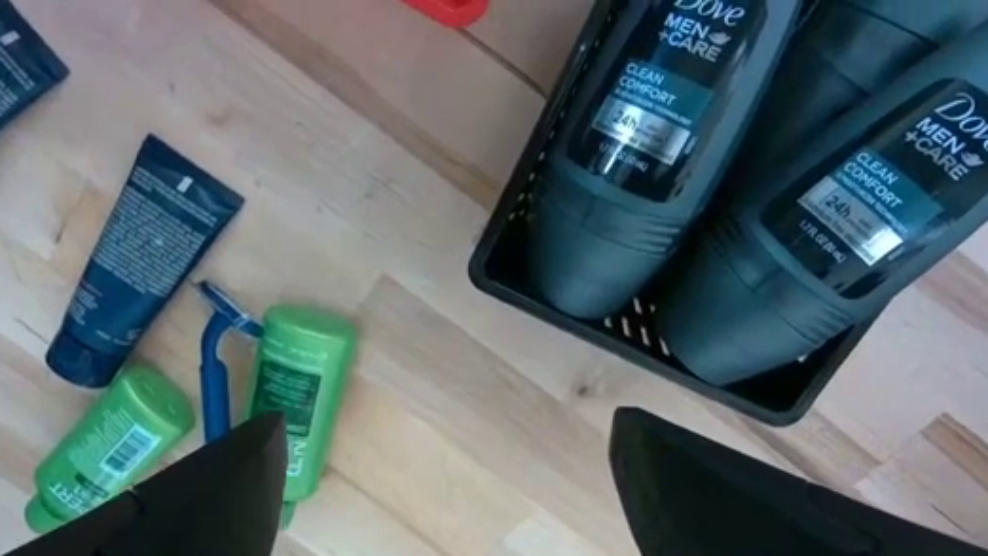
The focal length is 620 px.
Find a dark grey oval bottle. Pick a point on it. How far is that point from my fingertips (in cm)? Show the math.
Where the fingertips would meet: pixel (464, 444), depth ~ 10.9 cm
Dark grey oval bottle: pixel (687, 57), depth ~ 14.8 cm
Forward = object depth - fingertip depth = 14.8 - 10.9 = 3.9 cm
Right of the fingertips ~ 5.8 cm
Down from the fingertips ~ -8.6 cm
Distance = sqrt(forward**2 + right**2 + down**2) = sqrt(3.9**2 + 5.8**2 + (-8.6)**2) = 11.1 cm
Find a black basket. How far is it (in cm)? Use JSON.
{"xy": [772, 397], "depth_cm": 18.9}
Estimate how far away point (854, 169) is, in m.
0.151
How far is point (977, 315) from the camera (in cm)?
22.1
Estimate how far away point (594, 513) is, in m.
0.269
